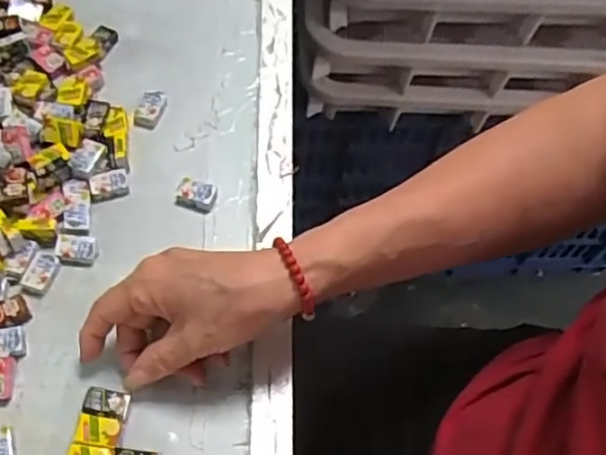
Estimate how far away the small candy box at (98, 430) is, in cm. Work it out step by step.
Edges: (76, 426), (121, 434)
True size ~ 2.7 cm
Size in pixels = sqrt((121 - 76)**2 + (434 - 426)**2) = 46 px
Focal length ~ 630 px
Distance = focal length * true size / size in pixels = 630 * 2.7 / 46 = 37.0 cm
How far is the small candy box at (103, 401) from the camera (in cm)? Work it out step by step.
Edges: (84, 398), (129, 406)
True size ~ 2.7 cm
Size in pixels = sqrt((129 - 84)**2 + (406 - 398)**2) = 46 px
Distance = focal length * true size / size in pixels = 630 * 2.7 / 46 = 37.0 cm
